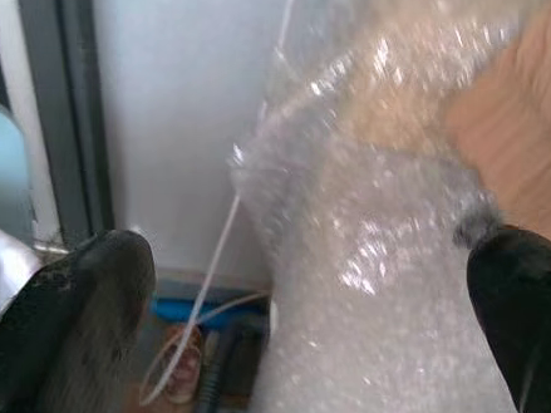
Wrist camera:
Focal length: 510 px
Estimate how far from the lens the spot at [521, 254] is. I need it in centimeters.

8.5cm.

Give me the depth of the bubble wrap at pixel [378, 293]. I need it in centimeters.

22.9cm.

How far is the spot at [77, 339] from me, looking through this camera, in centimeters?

6.5cm.

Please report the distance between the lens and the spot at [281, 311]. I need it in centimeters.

29.0cm.

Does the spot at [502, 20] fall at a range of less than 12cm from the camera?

No.

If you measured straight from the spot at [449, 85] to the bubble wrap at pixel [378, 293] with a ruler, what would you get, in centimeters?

9.6cm.

